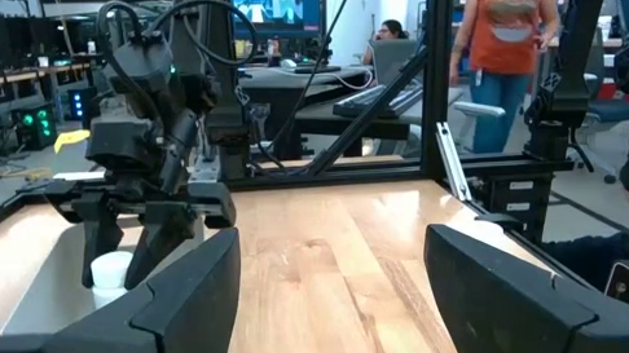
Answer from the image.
[request] What is the fingertip distance to the bottle at [109, 267]? Tell me briefly.
[reply] It's 299 mm.
